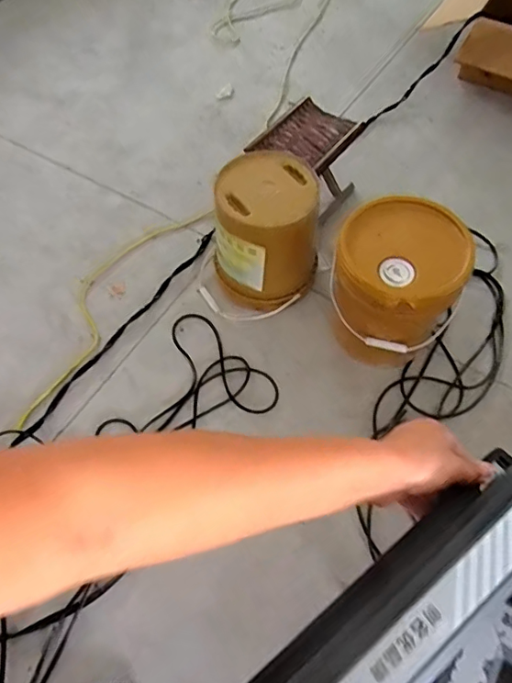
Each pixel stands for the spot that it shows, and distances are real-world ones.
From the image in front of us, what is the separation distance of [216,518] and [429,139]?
2.058 meters

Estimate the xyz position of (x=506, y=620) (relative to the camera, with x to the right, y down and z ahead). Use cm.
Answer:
(19.9, 22.1, 41.1)

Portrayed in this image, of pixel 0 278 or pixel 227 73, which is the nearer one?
pixel 0 278

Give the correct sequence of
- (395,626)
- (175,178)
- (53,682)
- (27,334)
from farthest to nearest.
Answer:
(175,178) → (27,334) → (53,682) → (395,626)

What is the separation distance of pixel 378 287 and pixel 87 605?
37.74 inches

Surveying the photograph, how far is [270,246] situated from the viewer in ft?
4.362

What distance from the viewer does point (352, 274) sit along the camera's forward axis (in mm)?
1168

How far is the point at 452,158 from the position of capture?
6.717 feet

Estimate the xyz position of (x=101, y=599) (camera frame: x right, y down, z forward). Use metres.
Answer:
(-0.346, 0.576, 1.157)

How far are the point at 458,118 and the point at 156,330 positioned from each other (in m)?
1.438

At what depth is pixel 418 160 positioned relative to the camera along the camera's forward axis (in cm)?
205.4

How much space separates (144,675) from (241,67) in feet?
6.529

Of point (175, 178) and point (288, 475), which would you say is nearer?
point (288, 475)

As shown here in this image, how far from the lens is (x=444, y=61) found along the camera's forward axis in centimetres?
192.2

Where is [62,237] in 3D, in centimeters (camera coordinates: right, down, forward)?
(-64.1, -34.6, 171.7)

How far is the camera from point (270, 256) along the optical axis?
53.20 inches

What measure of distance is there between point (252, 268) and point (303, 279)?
0.166 meters

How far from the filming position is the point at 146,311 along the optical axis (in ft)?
5.081

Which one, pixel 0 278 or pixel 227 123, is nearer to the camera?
pixel 0 278

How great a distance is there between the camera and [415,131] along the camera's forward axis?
2.009 m

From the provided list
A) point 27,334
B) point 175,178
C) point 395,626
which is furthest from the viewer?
point 175,178

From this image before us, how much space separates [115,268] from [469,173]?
1417 millimetres

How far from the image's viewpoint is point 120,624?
1.144 metres
